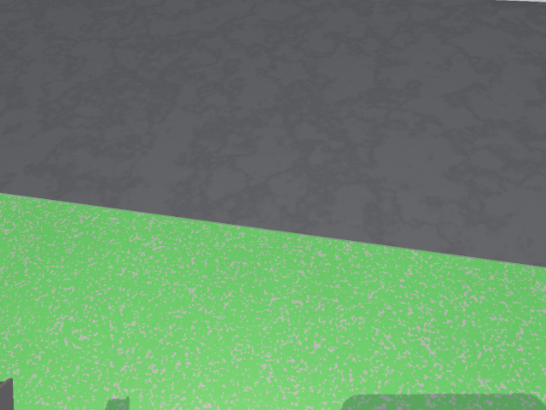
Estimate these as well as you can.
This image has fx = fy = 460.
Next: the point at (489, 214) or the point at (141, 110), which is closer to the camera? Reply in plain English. The point at (489, 214) is closer to the camera.
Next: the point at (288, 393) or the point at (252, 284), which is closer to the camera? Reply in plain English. The point at (288, 393) is closer to the camera.
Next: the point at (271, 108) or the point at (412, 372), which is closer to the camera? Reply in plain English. The point at (412, 372) is closer to the camera.
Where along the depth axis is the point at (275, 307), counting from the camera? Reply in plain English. Roughly 143 millimetres.
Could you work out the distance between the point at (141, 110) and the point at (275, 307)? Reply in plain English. The distance is about 1434 millimetres.
